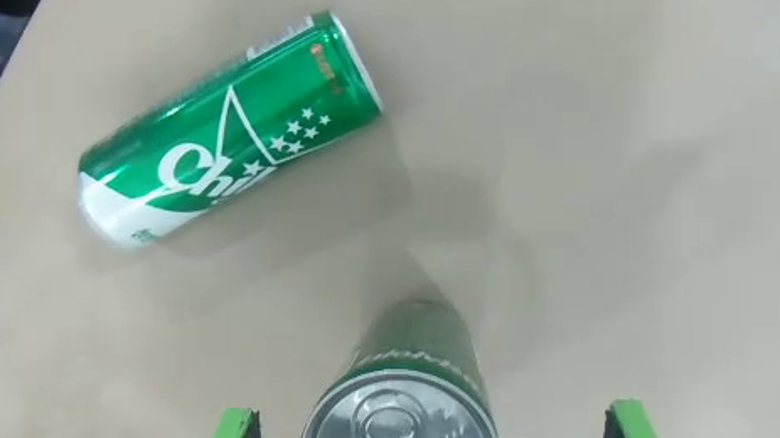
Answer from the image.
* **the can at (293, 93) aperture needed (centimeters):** 5
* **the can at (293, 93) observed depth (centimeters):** 23
